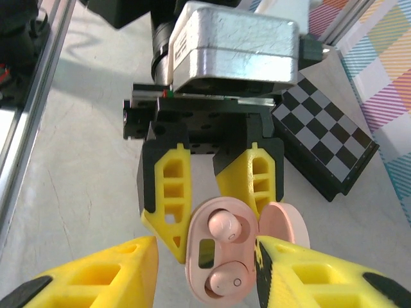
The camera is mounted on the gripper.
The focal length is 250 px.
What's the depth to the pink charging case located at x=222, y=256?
Roughly 132 mm

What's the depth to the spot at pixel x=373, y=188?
Roughly 534 mm

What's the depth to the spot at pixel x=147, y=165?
Roughly 128 mm

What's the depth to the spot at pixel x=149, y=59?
Roughly 517 mm

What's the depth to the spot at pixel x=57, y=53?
Roughly 462 mm

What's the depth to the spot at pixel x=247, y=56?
Roughly 84 mm

